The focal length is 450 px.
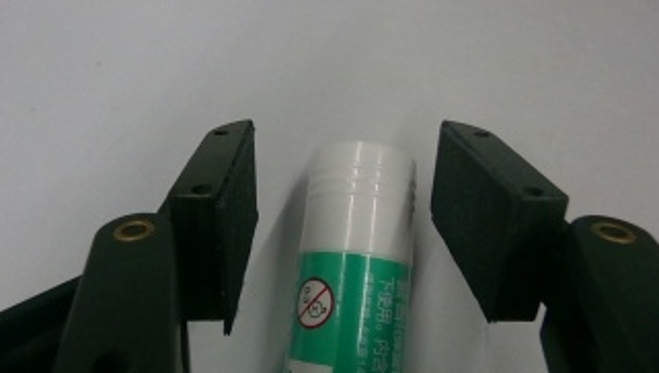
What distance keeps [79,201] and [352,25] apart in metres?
0.097

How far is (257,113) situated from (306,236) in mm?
48

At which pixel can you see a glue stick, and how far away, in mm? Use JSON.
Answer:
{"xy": [352, 279], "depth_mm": 91}

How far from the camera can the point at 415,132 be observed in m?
0.128

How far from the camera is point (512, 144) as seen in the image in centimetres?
12.6

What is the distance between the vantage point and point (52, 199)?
12.3 cm

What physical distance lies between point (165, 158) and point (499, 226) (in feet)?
0.301

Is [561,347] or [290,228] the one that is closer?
[561,347]

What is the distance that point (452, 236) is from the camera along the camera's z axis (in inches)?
3.79

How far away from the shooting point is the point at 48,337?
0.065 meters

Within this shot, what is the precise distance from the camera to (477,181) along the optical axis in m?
0.086

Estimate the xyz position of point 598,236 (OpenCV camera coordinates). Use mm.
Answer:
(42, 8, 71)

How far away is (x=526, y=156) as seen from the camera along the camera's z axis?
0.410 feet

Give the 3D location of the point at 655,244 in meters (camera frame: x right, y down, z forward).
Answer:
(0.050, 0.009, 0.069)

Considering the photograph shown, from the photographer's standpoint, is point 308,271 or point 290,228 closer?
point 308,271

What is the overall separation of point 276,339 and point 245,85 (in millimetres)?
74

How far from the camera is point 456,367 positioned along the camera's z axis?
0.108 meters

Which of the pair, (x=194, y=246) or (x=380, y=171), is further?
(x=380, y=171)
